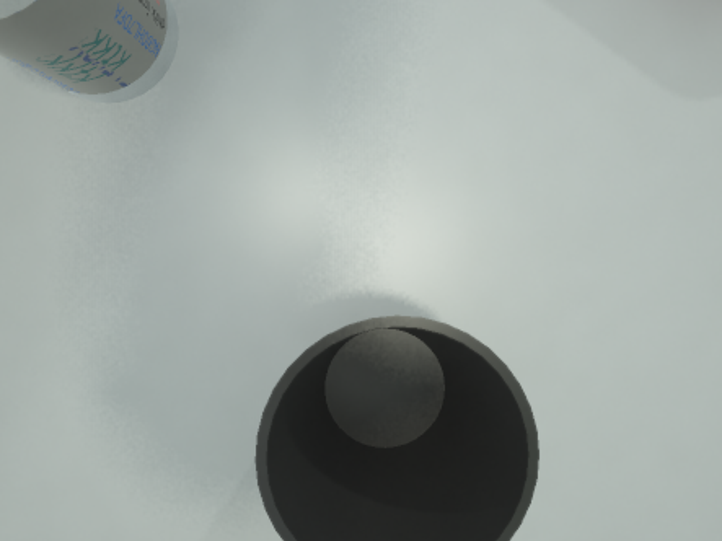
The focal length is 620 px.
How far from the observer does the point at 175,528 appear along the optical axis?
25.7cm

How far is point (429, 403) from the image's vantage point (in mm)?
251

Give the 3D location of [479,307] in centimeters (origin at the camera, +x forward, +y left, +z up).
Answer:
(25.4, -4.9, -1.5)

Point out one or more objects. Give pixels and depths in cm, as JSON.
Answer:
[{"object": "cup", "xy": [396, 452], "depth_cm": 24.7}]

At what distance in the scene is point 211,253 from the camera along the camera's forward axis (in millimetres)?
252

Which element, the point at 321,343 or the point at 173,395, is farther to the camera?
the point at 173,395

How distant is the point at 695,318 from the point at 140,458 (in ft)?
0.774

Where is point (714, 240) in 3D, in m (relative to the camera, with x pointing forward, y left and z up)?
(0.253, -0.147, 0.013)

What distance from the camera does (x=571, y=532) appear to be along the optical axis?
0.847 ft

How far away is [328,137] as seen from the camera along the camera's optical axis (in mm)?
250

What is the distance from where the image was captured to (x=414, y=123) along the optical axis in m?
0.250

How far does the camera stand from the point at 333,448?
0.762ft

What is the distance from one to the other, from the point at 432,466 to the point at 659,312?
115mm

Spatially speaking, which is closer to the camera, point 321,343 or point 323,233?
point 321,343

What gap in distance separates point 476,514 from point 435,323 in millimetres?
63

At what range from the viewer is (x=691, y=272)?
0.832 feet

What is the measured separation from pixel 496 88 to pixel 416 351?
11.2 cm
